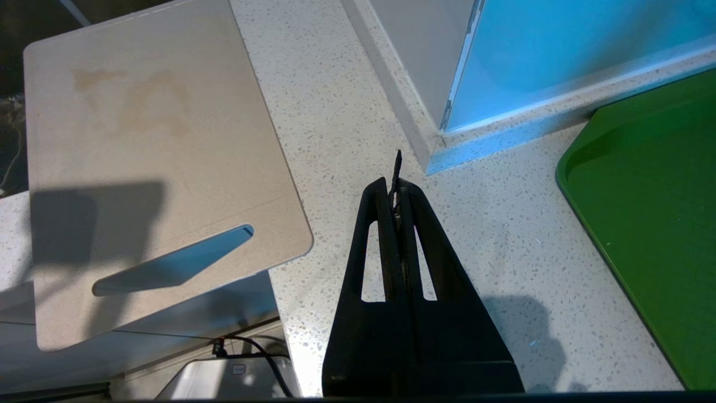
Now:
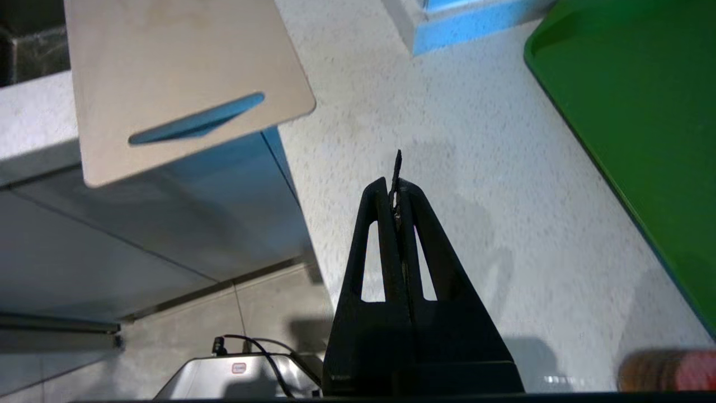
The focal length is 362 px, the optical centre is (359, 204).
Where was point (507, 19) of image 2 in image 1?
[536, 132]
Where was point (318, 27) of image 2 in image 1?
[316, 134]
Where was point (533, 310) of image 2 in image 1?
out of view
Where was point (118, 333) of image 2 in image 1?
[108, 389]
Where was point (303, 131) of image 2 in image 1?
[298, 279]
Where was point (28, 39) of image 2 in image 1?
[3, 99]
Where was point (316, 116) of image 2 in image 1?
[313, 257]
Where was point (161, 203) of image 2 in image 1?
hidden
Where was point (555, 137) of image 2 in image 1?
[596, 290]
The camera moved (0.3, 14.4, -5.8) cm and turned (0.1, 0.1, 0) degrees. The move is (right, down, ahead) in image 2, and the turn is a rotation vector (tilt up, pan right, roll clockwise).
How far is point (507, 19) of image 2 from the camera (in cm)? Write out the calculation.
Match in image 1: (536, 132)
Lens distortion: small
Corrected for the turn = (536, 132) rotated by (-0.1, -0.1, 0) degrees = (535, 133)
Shift in y = 133 - 19 = 114 px
Pixels from centre = 133 - 204 = -71 px
Depth = (focal length * move down - pixels from centre * move ahead) / shift = (362 * 14.4 - (-71) * (-5.8)) / 114 = (5212.8 - 411.8) / 114 = 4801 / 114 = 42.1 cm
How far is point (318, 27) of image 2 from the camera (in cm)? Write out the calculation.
Match in image 1: (316, 134)
Lens distortion: small
Corrected for the turn = (316, 134) rotated by (-0.1, -0.1, 0) degrees = (315, 135)
Shift in y = 135 - 27 = 108 px
Pixels from centre = 135 - 204 = -69 px
Depth = (focal length * move down - pixels from centre * move ahead) / shift = (362 * 14.4 - (-69) * (-5.8)) / 108 = (5212.8 - 400.2) / 108 = 4812.6 / 108 = 44.6 cm
